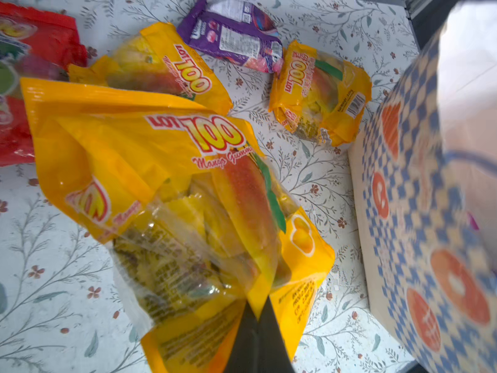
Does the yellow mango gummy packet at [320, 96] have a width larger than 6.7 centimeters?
Yep

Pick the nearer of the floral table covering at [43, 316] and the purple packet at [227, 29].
The floral table covering

